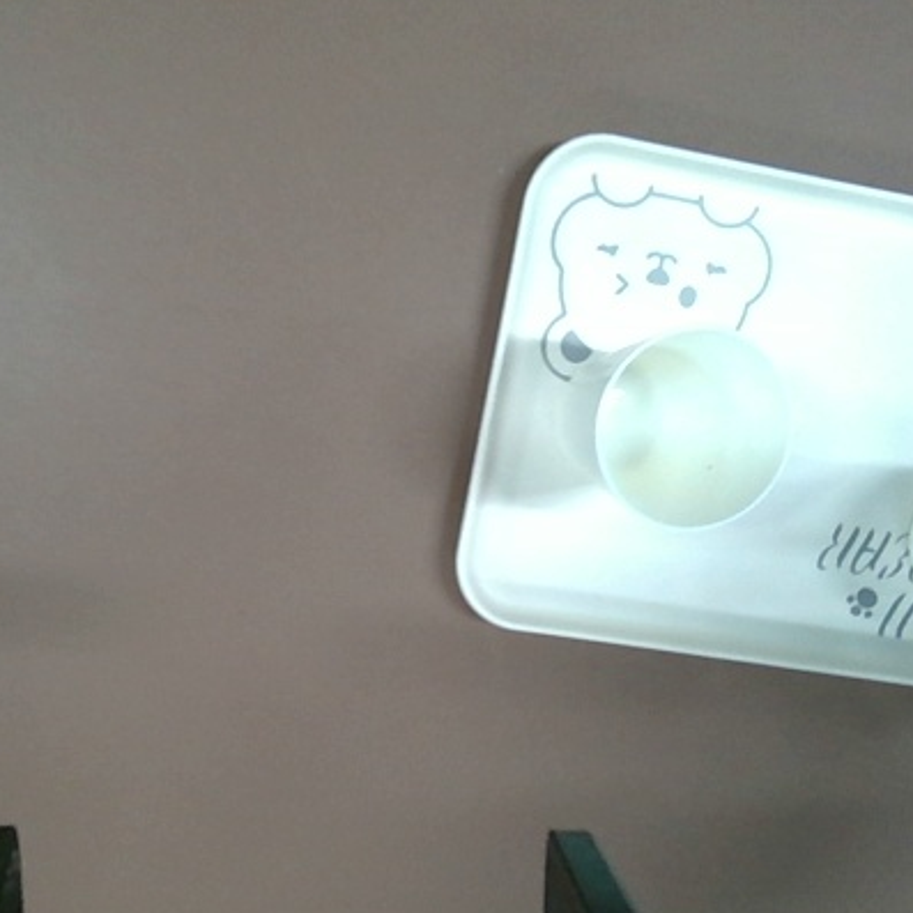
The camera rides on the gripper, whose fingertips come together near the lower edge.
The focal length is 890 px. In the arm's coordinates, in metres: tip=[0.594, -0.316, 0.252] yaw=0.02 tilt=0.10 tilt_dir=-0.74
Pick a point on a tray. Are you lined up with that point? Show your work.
Tray: pixel (516, 557)
Where the gripper would land: (278, 590)
Gap right in the picture ≈ 0.111 m
Gap up in the picture ≈ 0.014 m
Picture right, in the arm's axes = (cos(yaw), sin(yaw)) = (cos(0.02), sin(0.02)) = (1.000, 0.020)
Picture up, in the arm's axes = (-sin(yaw), cos(yaw)) = (-0.020, 1.000)
Move = gap right * picture right + gap up * picture up = 0.111 * (1.000, 0.020) + 0.014 * (-0.020, 1.000) = (0.111, 0.016) m
New position = tip + move = (0.594, -0.316) + (0.111, 0.016) = (0.705, -0.300) m
Length of the move = sqrt(0.111^2 + 0.016^2) = 0.112 m
Lined up (within 0.02 m)? 0.112 >= 0.02, so no
